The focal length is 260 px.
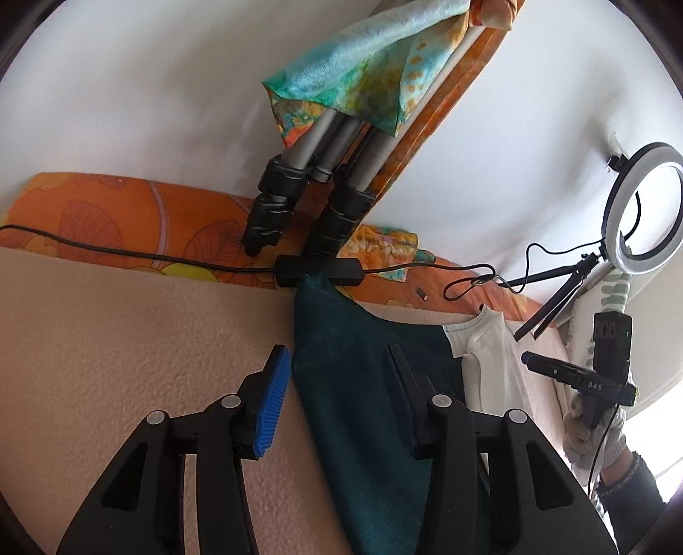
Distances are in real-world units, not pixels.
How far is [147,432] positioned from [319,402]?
9.5cm

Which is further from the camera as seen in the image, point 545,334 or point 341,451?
point 545,334

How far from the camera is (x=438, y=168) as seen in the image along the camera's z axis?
0.741 feet

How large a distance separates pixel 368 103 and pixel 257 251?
0.395ft

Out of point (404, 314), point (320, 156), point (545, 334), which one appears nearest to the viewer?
point (320, 156)

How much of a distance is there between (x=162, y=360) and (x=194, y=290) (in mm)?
48

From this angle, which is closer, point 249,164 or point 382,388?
point 382,388

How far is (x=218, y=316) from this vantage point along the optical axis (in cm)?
14.2

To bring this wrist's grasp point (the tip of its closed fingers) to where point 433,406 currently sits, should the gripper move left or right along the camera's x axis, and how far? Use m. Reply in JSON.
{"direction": "right", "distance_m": 0.030}

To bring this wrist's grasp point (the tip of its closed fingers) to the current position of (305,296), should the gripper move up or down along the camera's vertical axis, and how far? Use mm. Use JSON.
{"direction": "up", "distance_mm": 27}

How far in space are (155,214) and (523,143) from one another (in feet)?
1.166

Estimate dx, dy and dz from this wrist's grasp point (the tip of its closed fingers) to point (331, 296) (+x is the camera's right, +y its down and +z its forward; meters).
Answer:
(-0.003, -0.027, 0.028)

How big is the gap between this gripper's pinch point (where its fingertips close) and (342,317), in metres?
0.031

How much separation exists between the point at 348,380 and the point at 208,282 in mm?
105

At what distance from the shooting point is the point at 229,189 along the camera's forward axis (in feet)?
0.674

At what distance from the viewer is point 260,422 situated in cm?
6.9

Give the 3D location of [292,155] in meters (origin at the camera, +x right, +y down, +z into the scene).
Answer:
(-0.024, -0.071, 0.132)

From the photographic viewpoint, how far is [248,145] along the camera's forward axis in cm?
18.0

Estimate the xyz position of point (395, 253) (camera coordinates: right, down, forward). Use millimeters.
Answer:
(58, -29, 253)

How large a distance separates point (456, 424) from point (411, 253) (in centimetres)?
21.8

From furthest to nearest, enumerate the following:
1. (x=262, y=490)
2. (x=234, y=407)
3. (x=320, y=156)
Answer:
(x=320, y=156) > (x=262, y=490) > (x=234, y=407)

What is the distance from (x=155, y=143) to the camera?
0.510 ft

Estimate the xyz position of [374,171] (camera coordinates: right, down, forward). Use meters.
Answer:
(0.024, -0.070, 0.152)

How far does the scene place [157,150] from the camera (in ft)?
0.529

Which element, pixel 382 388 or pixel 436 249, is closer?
pixel 382 388

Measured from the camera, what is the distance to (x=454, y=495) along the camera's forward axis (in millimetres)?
39

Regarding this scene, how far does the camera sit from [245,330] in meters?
0.146
